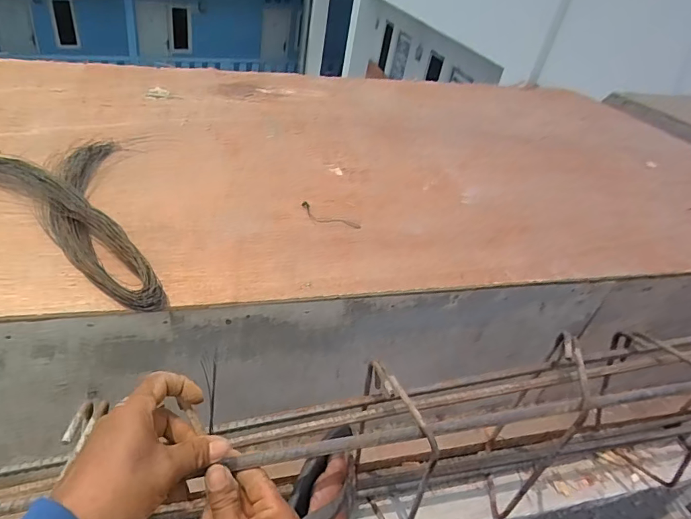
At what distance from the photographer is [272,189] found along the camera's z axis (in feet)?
2.307

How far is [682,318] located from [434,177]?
44.5cm

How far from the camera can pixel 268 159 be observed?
2.552 feet

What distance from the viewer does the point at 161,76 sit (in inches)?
42.41

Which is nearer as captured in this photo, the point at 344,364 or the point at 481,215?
the point at 344,364

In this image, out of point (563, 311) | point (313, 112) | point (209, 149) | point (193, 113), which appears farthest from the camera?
point (313, 112)

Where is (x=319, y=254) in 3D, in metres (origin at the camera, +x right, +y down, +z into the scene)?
(-0.034, -0.007, 0.588)

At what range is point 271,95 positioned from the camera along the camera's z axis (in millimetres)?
1070

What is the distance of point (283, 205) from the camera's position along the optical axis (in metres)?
0.669

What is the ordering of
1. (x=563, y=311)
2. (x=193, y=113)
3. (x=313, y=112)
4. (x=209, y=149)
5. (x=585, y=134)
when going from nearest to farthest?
(x=563, y=311) → (x=209, y=149) → (x=193, y=113) → (x=313, y=112) → (x=585, y=134)

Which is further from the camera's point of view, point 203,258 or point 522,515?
point 522,515

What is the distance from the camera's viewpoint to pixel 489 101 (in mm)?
1300

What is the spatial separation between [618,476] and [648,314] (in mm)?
275

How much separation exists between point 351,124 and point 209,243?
0.547 meters

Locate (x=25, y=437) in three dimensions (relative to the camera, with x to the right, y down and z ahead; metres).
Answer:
(-0.396, 0.220, 0.522)

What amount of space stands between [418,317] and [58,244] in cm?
45.7

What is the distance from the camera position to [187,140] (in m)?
0.771

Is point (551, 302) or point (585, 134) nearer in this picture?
point (551, 302)

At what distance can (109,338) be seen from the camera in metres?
0.472

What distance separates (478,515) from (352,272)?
43.9 centimetres

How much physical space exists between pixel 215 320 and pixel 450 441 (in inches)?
19.62

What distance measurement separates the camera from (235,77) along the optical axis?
116.8cm

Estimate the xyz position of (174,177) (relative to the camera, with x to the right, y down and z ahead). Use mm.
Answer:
(-262, -126, 667)
